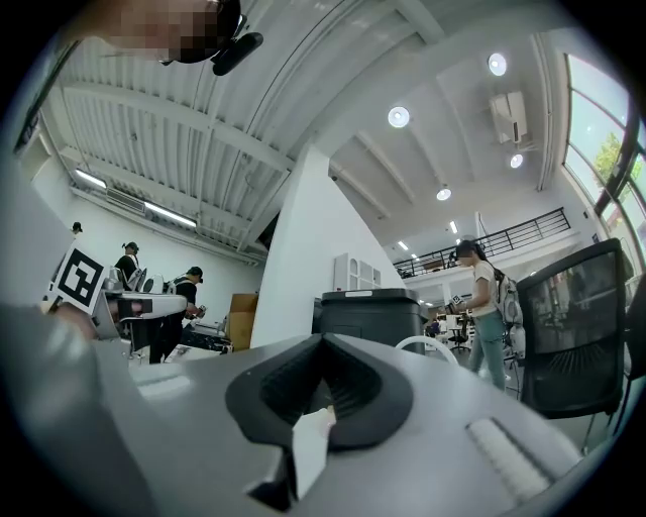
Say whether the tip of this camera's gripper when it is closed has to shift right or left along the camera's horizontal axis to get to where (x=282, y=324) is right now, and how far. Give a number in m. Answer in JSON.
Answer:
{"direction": "left", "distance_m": 0.183}

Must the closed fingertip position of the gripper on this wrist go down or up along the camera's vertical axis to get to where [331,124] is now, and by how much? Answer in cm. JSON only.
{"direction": "up", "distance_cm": 121.3}

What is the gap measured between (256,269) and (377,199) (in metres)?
5.643

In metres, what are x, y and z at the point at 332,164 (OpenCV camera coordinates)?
(0.348, -3.470, 5.055)

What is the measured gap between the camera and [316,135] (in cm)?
126.2

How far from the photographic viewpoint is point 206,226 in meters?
2.991

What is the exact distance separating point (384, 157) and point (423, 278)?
183.40 inches

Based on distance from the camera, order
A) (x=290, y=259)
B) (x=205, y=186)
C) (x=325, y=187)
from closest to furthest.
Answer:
(x=290, y=259) → (x=325, y=187) → (x=205, y=186)

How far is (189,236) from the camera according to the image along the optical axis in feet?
9.941

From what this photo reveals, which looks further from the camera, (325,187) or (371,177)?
(371,177)

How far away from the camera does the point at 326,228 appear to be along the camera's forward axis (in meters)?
2.407

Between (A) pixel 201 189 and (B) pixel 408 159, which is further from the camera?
(B) pixel 408 159

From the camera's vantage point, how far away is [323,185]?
3.809 ft

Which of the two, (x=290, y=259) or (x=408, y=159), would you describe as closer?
(x=290, y=259)

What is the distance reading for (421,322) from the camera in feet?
1.977

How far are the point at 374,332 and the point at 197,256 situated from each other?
4.253m

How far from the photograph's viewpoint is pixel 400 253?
7151mm

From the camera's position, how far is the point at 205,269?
325.6 centimetres

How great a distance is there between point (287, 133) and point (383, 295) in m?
1.782

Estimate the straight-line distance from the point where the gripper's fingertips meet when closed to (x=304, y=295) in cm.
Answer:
69.8

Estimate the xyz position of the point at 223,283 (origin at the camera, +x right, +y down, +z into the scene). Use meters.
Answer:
(-2.523, 0.616, 3.458)

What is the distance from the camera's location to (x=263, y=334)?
65.8 centimetres

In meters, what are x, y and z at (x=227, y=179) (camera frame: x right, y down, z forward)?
(-1.414, -1.183, 1.901)

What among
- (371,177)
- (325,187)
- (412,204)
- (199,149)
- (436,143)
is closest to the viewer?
(325,187)

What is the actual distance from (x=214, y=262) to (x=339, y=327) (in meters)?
3.966

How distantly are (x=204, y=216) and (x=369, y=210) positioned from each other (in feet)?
20.403

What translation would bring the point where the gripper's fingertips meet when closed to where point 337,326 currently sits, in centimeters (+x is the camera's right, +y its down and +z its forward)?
(8.0, 28.6, 62.0)
